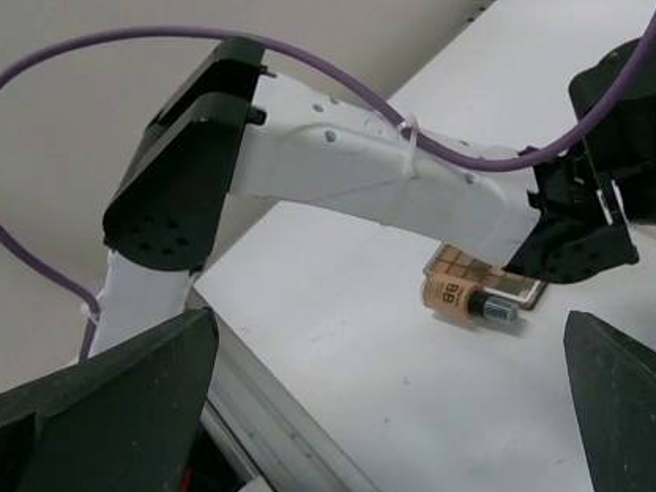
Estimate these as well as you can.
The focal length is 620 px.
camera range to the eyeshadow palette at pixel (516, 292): 21.7 inches
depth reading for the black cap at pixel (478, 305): 21.3 inches
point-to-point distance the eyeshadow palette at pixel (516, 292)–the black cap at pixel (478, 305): 1.6 inches
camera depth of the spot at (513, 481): 17.6 inches
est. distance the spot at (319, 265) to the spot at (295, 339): 4.1 inches
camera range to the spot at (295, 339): 26.8 inches
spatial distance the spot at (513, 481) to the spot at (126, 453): 15.9 inches
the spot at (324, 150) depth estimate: 13.0 inches
